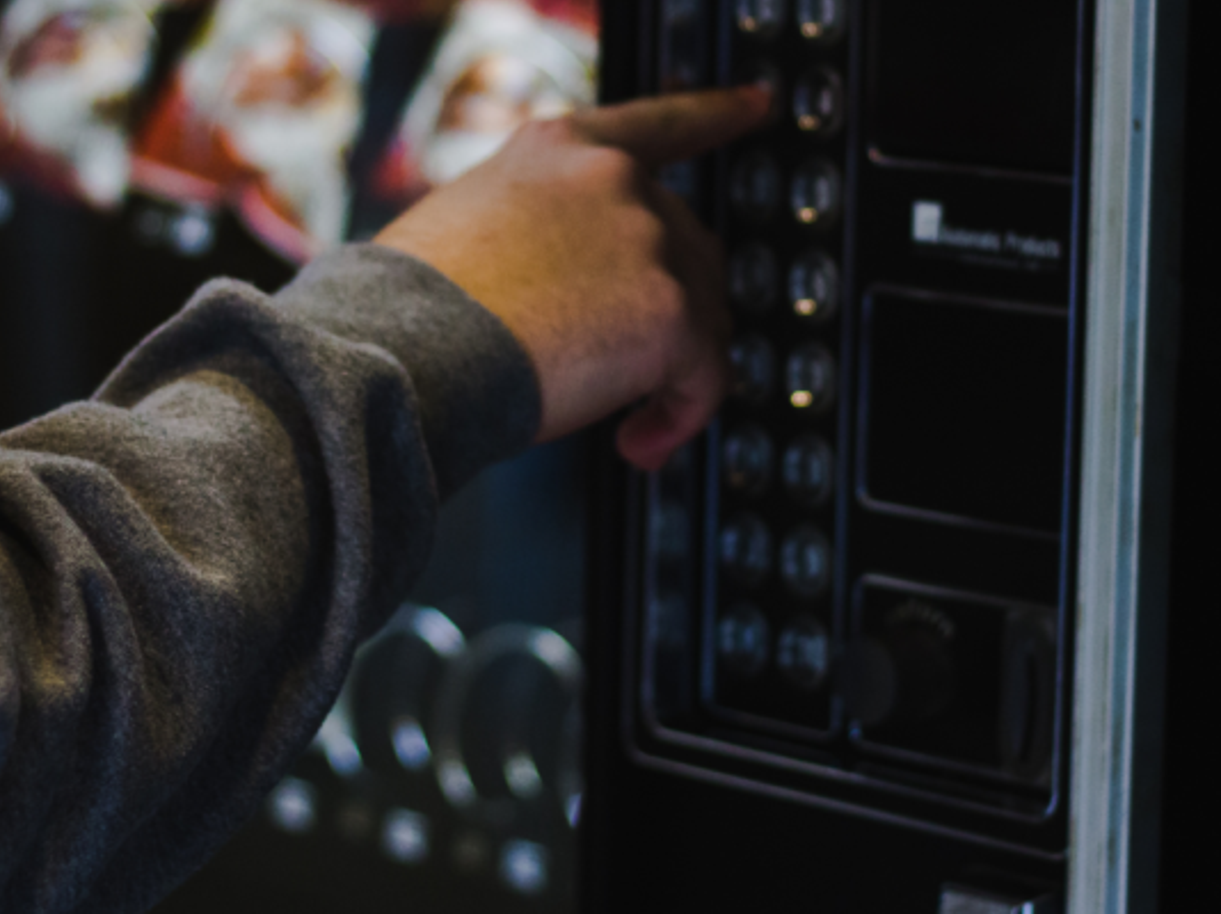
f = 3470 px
<question>Please tell me whether the vending machine keypad at x=783, y=241 or the bag of chips at x=312, y=42 is farther from the camera.
a) the bag of chips b) the vending machine keypad</question>
<answer>a)</answer>
